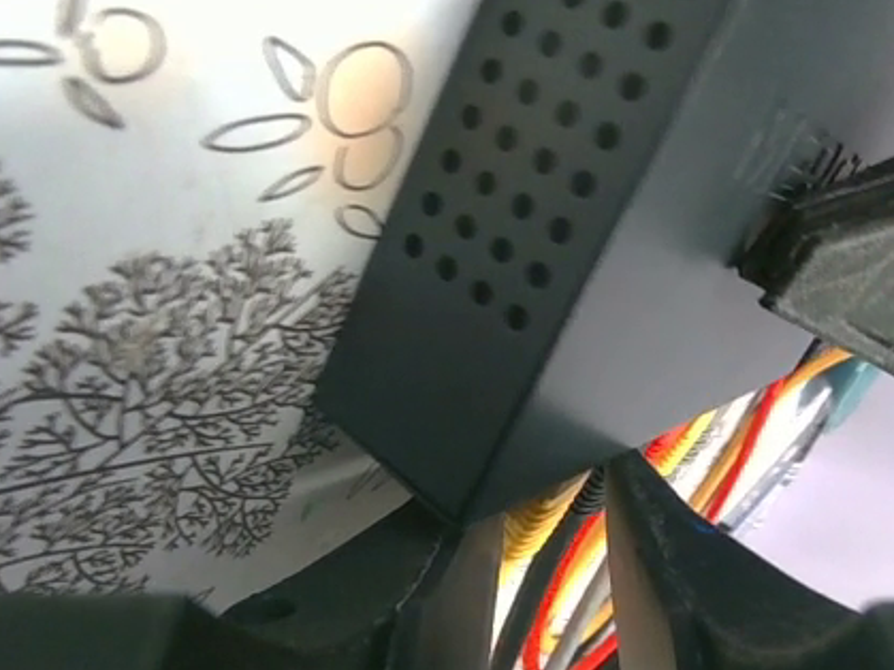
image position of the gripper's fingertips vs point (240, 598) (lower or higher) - higher
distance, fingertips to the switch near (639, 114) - 8 centimeters
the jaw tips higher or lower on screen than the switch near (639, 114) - lower
